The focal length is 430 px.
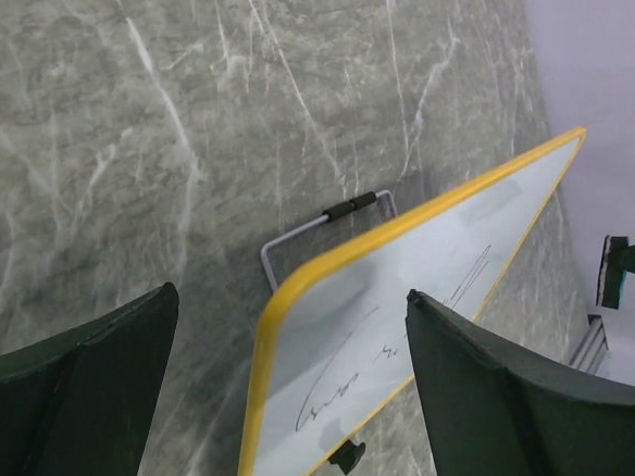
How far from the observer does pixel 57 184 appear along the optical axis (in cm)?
21.6

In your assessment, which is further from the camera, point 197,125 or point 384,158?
point 384,158

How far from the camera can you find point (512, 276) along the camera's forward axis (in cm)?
56.1

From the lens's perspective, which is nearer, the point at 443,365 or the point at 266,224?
the point at 443,365

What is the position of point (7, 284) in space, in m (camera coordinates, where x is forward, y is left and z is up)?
(0.198, 0.149, -0.022)

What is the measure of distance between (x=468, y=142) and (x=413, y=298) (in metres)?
0.42

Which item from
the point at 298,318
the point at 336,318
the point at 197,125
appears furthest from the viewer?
the point at 197,125

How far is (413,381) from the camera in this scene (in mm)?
405

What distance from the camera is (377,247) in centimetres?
15.3

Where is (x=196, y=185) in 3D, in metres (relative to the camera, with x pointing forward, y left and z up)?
(0.269, 0.077, 0.033)

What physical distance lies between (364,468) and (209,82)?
1.062ft

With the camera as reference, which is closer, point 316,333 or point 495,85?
point 316,333

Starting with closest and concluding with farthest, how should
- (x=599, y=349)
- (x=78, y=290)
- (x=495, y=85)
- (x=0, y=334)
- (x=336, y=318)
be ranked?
(x=336, y=318) < (x=0, y=334) < (x=78, y=290) < (x=495, y=85) < (x=599, y=349)

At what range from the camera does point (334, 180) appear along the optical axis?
35.3 cm

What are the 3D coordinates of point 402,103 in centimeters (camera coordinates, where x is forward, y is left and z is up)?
(42.7, -8.5, 13.3)

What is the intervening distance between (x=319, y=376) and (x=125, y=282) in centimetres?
12.4

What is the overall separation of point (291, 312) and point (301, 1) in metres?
0.30

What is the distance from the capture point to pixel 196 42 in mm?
278

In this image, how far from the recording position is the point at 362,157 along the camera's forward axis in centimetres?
37.8

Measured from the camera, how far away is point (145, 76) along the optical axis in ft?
0.83

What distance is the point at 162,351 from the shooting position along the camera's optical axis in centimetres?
13.4

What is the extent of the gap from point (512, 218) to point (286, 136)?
0.561ft

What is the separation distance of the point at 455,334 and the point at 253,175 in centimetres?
22.2
